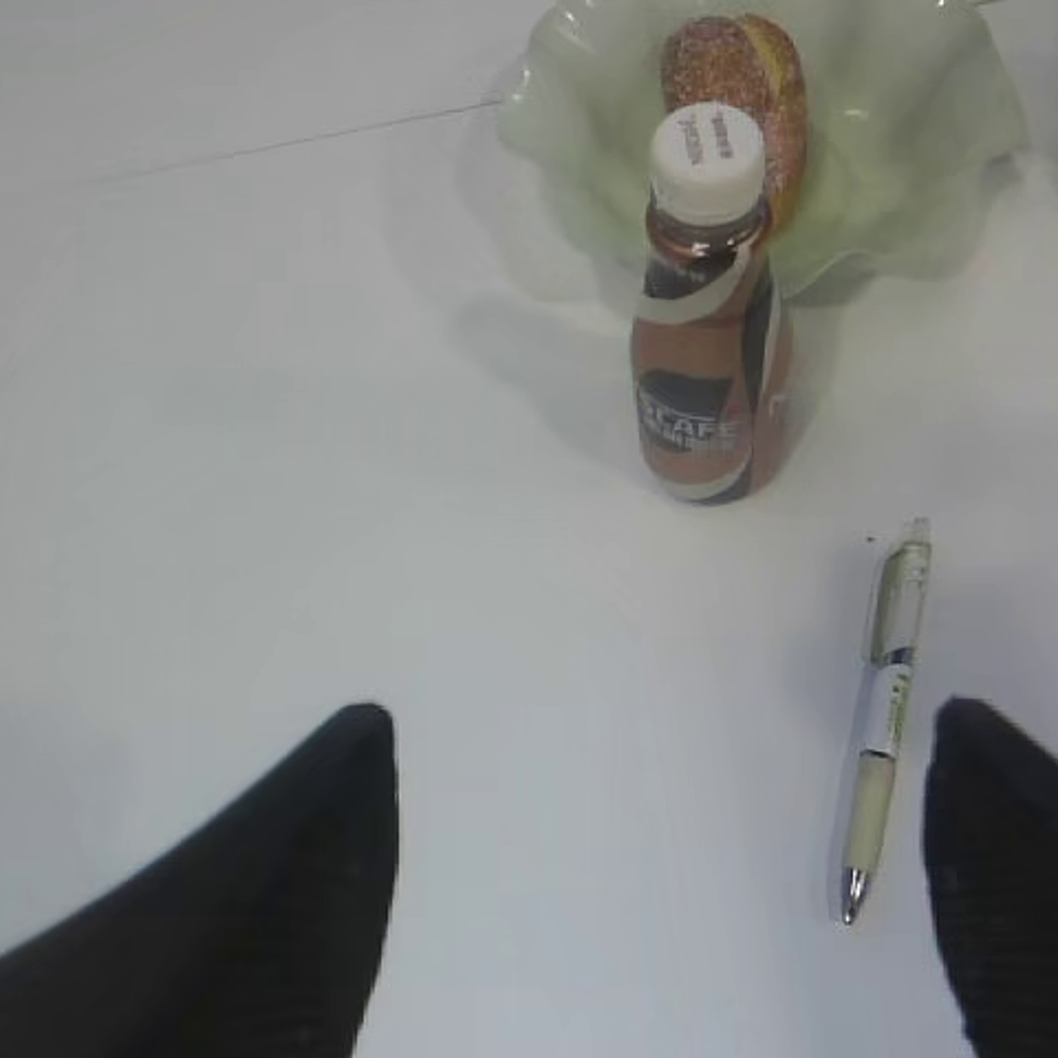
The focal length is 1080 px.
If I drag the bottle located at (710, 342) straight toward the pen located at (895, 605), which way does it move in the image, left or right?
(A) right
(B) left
A
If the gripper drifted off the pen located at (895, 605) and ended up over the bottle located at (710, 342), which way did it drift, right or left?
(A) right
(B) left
B
